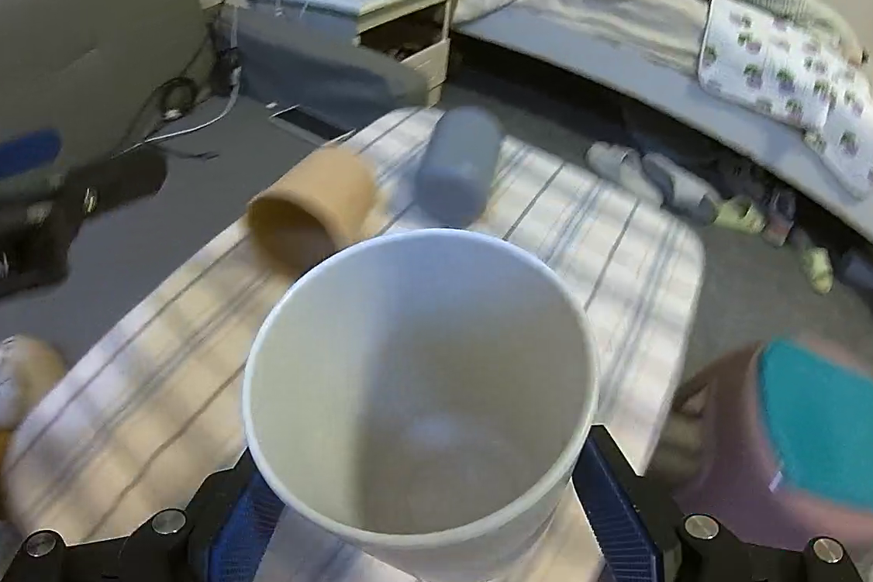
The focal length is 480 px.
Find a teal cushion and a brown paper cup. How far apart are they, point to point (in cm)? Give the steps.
Teal cushion: at (839, 426), depth ≈ 37.9 cm
Brown paper cup: at (309, 199), depth ≈ 31.8 cm
Offset in the image plane ≈ 57.6 cm
Depth offset = 37.9 − 31.8 = 6.1 cm
Straight-line distance = √(offset in the image plane² + depth offset²) = √(57.6² + 6.1²) = 57.9 cm
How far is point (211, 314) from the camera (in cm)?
35.1
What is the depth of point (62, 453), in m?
0.261
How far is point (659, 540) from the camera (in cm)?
6.6
